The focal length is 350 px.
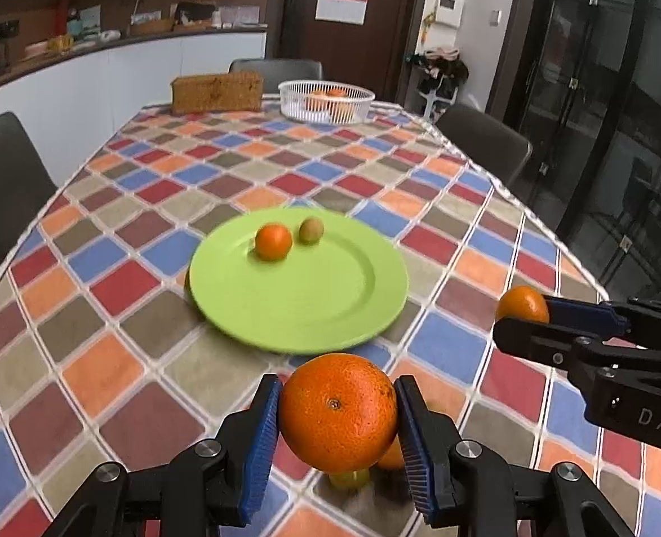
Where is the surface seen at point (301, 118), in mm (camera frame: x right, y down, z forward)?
(-75, -390, 840)

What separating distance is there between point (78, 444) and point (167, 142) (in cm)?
64.4

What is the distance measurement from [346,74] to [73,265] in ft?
7.791

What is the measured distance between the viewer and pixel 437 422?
0.287ft

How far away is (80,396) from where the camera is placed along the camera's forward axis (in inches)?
8.69

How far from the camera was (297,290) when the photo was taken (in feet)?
1.130

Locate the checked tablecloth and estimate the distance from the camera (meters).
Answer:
[115, 364], 0.252 meters

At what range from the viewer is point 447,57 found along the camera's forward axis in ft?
5.994

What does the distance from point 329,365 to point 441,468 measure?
0.049m

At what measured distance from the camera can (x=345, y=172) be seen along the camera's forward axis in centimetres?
59.4

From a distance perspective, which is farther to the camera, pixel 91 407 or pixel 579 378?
pixel 91 407

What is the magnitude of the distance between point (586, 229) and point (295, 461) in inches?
63.25

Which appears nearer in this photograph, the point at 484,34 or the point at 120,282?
the point at 120,282

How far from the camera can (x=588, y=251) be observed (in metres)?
1.257

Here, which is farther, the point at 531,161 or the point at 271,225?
the point at 531,161

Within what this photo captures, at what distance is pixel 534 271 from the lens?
0.440 meters

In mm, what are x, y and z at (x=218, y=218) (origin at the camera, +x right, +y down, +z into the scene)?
(-148, -68, 440)

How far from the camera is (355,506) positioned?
19.2cm
